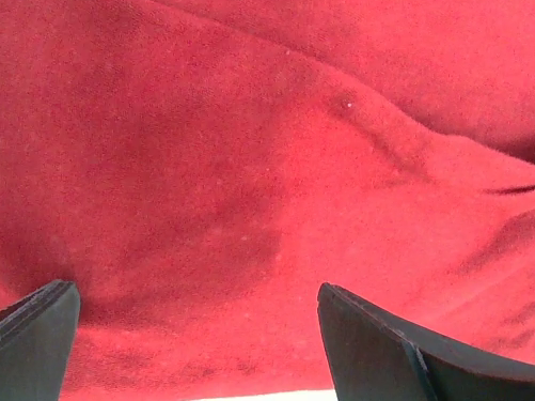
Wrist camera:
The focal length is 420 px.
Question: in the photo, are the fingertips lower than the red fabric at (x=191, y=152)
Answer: Yes.

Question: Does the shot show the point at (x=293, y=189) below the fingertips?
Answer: No.

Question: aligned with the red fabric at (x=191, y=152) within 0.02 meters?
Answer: No

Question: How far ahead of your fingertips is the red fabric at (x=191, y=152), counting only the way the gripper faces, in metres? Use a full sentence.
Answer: The approach-axis offset between the TCP and the red fabric at (x=191, y=152) is 0.037 meters.

